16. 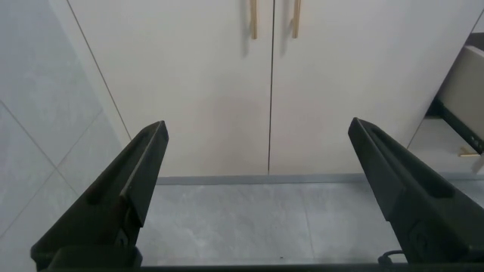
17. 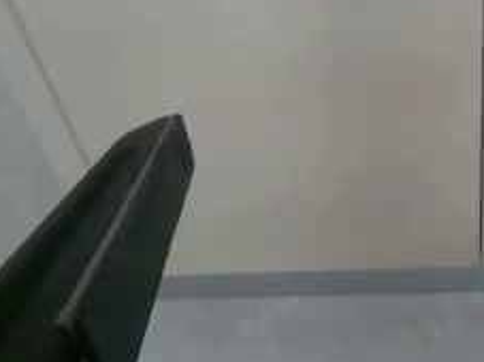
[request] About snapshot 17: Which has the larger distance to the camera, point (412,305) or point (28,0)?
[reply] Point (412,305)
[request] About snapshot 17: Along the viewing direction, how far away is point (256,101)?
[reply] 657 mm
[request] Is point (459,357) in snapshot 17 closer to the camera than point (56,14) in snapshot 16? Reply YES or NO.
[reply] NO
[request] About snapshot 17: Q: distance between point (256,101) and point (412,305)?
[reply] 376 mm
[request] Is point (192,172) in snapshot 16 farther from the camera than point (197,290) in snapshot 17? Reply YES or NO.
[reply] NO
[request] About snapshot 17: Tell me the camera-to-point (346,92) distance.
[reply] 630 mm
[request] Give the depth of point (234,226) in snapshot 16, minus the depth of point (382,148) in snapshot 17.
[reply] 117 mm
